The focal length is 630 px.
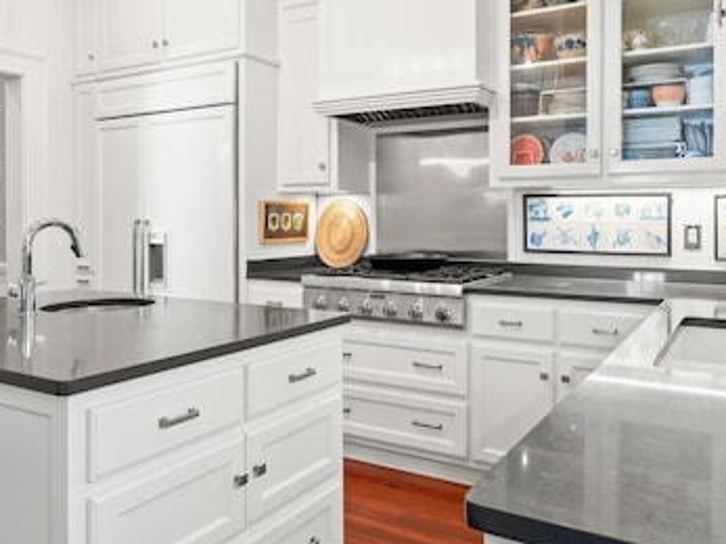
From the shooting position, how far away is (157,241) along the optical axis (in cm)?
380

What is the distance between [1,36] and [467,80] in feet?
9.16

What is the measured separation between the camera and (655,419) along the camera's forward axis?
920 mm

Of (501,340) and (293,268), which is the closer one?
(501,340)

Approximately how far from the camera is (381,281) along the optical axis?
3.00m

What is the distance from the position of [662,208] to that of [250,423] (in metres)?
2.16

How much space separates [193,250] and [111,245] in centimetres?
67

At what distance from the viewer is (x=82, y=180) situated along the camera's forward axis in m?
4.16

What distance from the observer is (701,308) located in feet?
6.32

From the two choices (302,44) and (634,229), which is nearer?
(634,229)

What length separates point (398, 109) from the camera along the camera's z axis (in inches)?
126

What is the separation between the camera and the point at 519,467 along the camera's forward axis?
77 centimetres

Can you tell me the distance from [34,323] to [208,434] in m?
0.69

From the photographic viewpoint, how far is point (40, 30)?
13.1 feet

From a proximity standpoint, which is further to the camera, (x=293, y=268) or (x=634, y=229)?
(x=293, y=268)

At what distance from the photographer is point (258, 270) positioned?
3.51m

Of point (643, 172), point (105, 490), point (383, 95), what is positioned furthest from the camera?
point (383, 95)

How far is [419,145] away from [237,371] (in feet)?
7.19

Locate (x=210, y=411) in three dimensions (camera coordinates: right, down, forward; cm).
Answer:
(-37, 34, 161)

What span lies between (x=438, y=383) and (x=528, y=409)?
427mm

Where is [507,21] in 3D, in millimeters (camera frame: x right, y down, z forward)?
(691, -1194, 2873)

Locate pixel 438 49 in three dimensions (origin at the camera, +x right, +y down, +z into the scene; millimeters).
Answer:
(363, -1065, 2915)

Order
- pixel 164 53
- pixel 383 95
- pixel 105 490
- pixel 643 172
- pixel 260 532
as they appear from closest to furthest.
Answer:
pixel 105 490 → pixel 260 532 → pixel 643 172 → pixel 383 95 → pixel 164 53
